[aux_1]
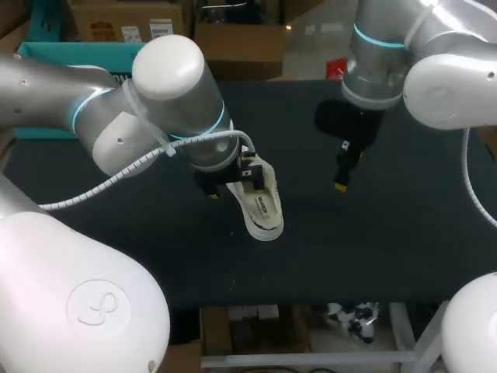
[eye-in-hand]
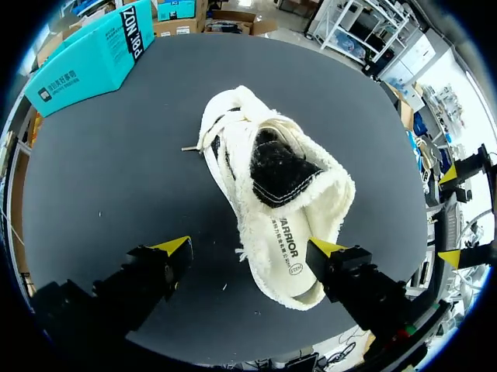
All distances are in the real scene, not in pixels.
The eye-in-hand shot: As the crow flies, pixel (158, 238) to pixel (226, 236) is 7.8 cm.
